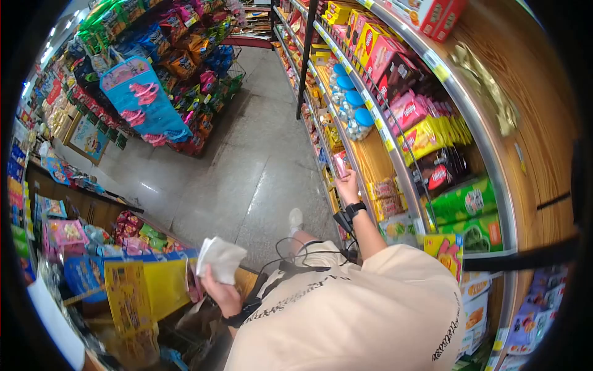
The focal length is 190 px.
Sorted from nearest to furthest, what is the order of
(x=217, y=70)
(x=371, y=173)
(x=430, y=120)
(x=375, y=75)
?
1. (x=430, y=120)
2. (x=375, y=75)
3. (x=371, y=173)
4. (x=217, y=70)

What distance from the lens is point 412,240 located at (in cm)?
60.1

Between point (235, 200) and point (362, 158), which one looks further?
point (235, 200)

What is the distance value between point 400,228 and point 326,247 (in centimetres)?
29.9

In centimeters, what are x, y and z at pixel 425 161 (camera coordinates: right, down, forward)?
(36.1, -6.1, 44.6)

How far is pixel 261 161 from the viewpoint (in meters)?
1.545

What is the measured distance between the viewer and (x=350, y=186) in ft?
1.773

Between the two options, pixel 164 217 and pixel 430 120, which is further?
pixel 164 217

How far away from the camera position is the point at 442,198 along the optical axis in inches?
15.86

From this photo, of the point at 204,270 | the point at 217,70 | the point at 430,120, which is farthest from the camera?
the point at 217,70

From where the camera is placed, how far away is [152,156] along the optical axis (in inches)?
57.33

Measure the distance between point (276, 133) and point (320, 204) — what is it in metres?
0.724

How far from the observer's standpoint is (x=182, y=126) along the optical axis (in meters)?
0.918

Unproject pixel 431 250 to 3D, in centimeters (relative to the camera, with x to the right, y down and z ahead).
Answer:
(35.4, 18.0, 38.9)

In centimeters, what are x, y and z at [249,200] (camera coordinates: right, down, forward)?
(-37.8, 13.3, 144.5)

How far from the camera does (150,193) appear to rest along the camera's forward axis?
4.564ft

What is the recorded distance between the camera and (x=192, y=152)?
4.472 ft

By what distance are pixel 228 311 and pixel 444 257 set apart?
1.689ft

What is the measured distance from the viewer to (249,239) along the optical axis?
53.94 inches

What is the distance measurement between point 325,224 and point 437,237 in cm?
109.0

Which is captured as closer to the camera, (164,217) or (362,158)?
(362,158)

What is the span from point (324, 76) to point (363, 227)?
911mm

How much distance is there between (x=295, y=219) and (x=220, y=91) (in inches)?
54.19
